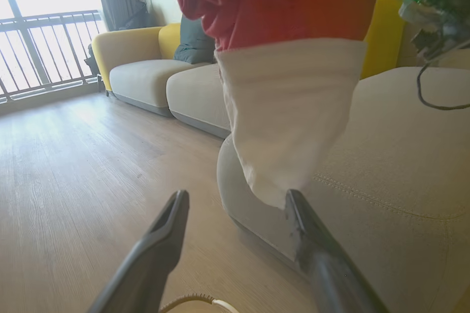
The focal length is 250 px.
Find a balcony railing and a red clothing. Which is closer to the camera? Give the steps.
Balcony railing: pixel (7, 59), depth ≈ 253.3 cm
Red clothing: pixel (251, 19), depth ≈ 13.4 cm
Comparison: 13.4 < 253.3
Closer to the camera: red clothing
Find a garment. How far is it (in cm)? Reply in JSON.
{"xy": [292, 131], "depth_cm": 14.1}
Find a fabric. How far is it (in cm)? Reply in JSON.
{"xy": [195, 51], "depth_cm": 185.9}
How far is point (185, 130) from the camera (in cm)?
165.8
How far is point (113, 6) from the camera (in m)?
2.871
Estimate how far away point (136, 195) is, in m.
1.057
